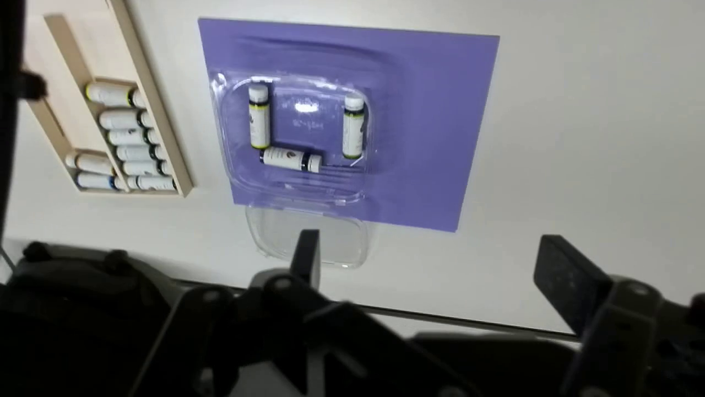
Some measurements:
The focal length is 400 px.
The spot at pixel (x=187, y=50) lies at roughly 0.477 m from the camera.
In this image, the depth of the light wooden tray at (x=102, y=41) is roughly 0.492 m.
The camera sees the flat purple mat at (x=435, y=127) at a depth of 0.482 m.
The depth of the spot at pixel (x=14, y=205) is 0.686 m.
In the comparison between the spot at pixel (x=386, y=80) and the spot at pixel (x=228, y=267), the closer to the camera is the spot at pixel (x=386, y=80).
